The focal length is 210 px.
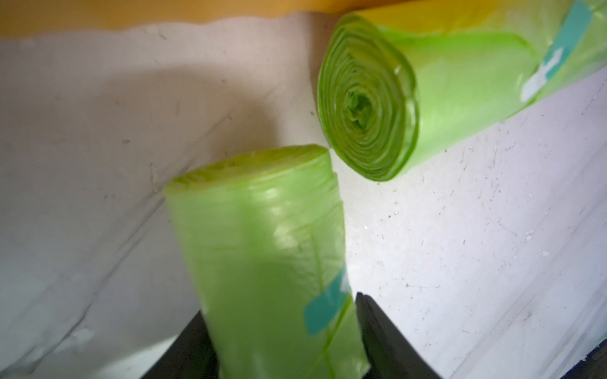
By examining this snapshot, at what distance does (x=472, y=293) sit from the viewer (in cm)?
15.9

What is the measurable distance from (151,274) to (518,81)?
14.3cm

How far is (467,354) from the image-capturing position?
0.174m

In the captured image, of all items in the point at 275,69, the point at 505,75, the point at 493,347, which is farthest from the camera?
the point at 493,347

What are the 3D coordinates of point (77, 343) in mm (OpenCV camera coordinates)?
(-85, 56, 81)

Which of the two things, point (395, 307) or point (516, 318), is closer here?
point (395, 307)

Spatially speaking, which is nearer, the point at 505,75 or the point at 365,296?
the point at 505,75

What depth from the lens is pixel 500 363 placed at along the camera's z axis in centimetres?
19.5

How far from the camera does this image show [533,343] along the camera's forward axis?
0.210 meters

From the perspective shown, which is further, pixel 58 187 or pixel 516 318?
pixel 516 318

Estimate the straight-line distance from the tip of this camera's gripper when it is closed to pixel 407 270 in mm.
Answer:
76

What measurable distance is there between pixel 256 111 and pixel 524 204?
204 mm

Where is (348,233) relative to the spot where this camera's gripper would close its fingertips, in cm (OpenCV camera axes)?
(2.6, -2.7, 1.6)

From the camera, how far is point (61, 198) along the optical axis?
2.80 inches

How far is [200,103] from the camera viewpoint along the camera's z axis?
7.8 cm

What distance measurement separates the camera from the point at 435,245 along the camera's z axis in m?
0.135

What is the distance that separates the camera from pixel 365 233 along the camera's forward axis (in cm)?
11.5

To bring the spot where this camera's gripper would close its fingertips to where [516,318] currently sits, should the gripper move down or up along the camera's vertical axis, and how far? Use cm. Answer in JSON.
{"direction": "down", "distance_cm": 5.9}

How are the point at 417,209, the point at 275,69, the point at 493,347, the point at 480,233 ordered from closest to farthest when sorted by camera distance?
the point at 275,69 → the point at 417,209 → the point at 480,233 → the point at 493,347

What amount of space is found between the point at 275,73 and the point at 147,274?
0.297 ft

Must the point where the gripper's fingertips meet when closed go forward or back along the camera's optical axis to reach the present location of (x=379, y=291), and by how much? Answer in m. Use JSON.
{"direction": "forward", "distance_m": 0.032}

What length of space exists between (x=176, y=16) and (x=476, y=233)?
198 millimetres

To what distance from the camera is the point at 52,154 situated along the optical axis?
0.068m

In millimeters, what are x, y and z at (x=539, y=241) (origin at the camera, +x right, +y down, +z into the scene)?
(199, 43, 176)

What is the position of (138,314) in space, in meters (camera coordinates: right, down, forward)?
(-0.065, 0.048, 0.086)

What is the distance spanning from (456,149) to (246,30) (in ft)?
0.412

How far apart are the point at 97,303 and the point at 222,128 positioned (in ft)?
0.258
